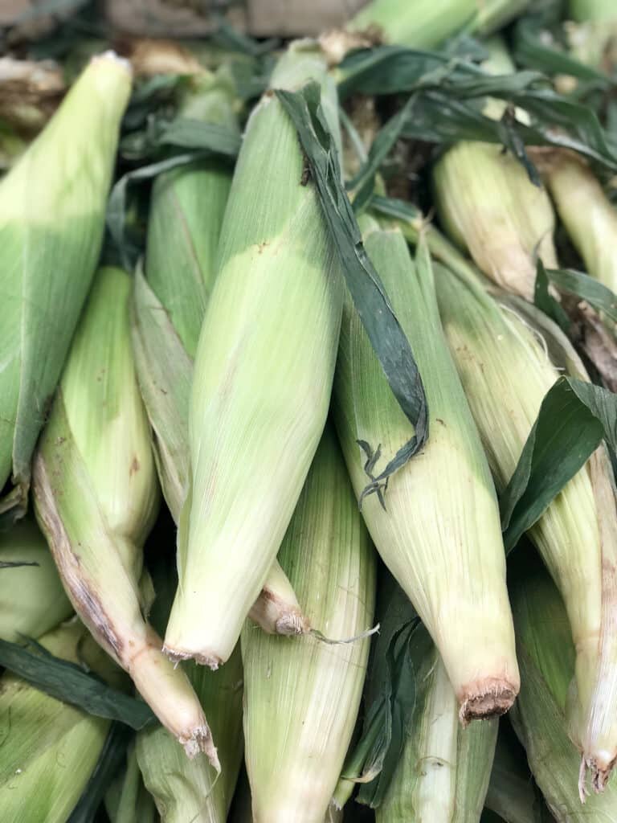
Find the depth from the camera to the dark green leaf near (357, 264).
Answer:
458 millimeters.
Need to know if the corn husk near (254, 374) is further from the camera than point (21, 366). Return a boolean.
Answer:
False
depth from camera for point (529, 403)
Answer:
487 millimeters.
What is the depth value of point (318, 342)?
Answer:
456 millimeters.
